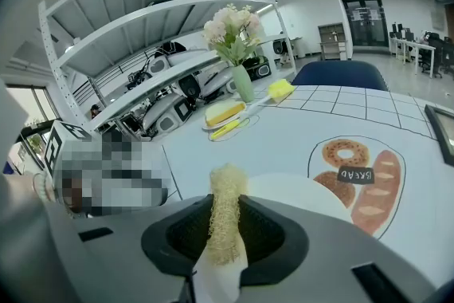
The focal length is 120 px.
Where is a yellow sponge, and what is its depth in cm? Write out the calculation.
Position in the image: (219, 112)
Opposite edges: (205, 118), (240, 101)
Size in pixels = sqrt((240 - 205)^2 + (118 - 101)^2) = 39 px
Real size: about 10.8 cm
Depth = focal length * real size / size in pixels = 120 * 10.8 / 39 = 33.2 cm
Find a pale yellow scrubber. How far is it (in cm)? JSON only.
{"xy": [228, 181], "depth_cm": 10.5}
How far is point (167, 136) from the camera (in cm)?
78.8
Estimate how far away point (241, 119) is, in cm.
30.8
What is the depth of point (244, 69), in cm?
36.1
